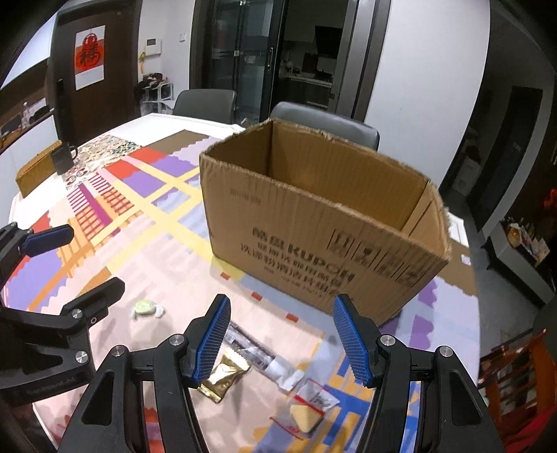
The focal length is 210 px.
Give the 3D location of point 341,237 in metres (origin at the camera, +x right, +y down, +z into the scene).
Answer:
(0.044, -0.002, 0.155)

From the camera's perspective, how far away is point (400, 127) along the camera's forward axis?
967 millimetres

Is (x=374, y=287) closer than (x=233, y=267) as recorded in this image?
Yes

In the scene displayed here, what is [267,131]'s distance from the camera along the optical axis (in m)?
0.266

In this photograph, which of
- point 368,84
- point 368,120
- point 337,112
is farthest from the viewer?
point 337,112

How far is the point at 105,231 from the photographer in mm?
285

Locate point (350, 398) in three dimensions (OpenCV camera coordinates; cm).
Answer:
(7.3, 16.8, 17.5)

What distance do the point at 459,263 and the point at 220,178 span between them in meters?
0.467

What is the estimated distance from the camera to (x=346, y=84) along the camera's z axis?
1.106 m

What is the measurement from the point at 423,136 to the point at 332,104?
70.1 centimetres

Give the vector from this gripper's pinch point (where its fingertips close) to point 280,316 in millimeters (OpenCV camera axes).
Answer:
(-3, 52, 109)

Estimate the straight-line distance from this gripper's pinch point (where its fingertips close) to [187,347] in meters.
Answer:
0.068

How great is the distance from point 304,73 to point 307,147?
3695 millimetres

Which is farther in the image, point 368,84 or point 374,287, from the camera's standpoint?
point 368,84

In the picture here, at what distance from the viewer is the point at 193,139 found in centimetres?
56.6

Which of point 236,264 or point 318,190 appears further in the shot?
point 318,190

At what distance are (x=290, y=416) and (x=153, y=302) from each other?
0.201 meters

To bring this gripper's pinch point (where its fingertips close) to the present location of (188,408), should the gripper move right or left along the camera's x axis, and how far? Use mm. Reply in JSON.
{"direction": "left", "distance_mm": 30}

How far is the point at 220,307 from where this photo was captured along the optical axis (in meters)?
0.106

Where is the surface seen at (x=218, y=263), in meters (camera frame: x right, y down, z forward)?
(-0.084, 0.032, 0.278)

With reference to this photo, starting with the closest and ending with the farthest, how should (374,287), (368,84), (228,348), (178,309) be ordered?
(374,287) < (228,348) < (178,309) < (368,84)

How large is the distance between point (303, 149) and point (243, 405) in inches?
12.32

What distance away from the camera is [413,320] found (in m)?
0.245

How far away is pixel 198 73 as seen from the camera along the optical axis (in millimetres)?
1387

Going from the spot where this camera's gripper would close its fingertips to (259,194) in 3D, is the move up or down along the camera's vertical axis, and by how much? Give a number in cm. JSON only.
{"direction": "up", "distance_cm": 7.3}

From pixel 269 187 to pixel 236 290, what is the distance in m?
0.147

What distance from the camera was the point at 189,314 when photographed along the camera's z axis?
0.223m
